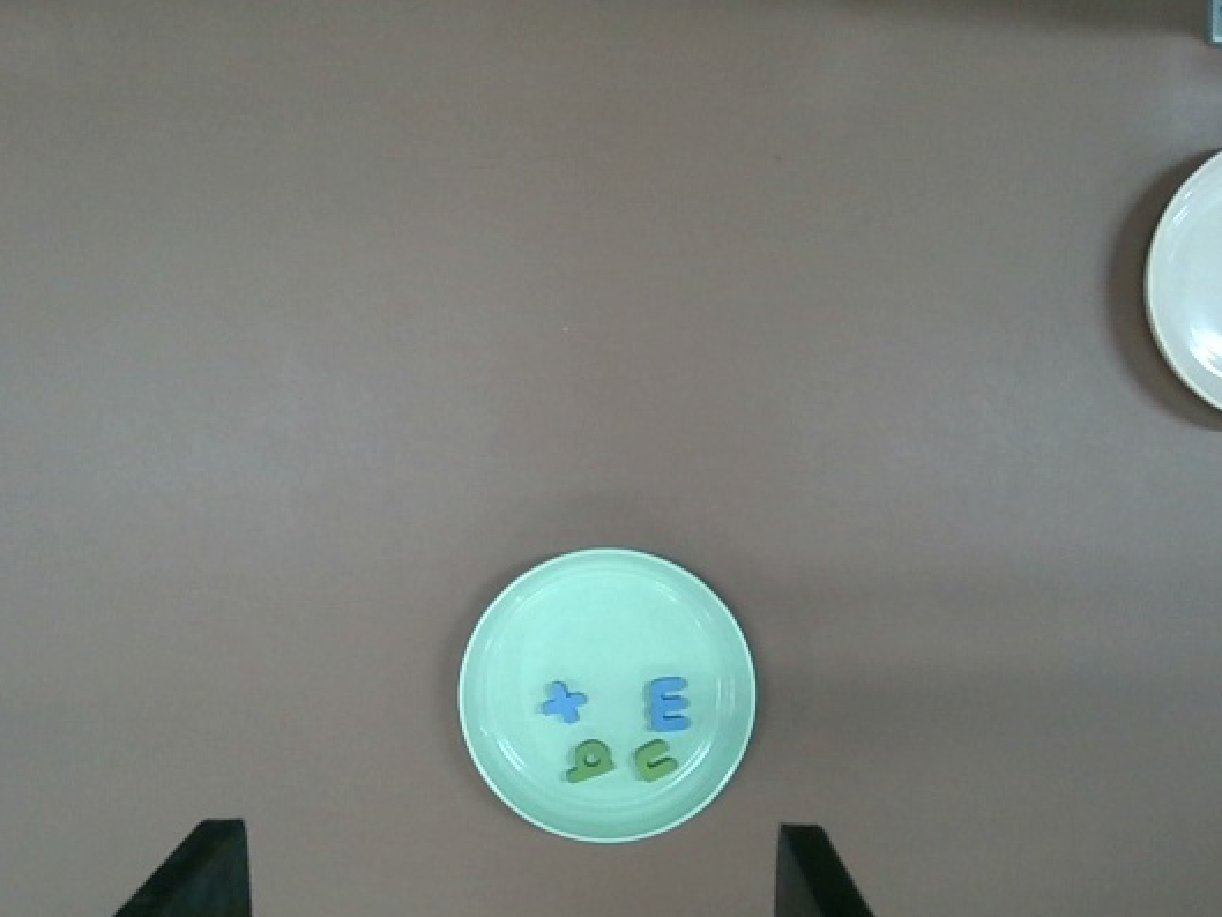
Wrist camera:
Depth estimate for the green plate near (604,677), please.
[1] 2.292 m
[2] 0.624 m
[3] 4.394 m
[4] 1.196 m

[2]

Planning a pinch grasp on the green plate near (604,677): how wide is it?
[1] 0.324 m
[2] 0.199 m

[2]

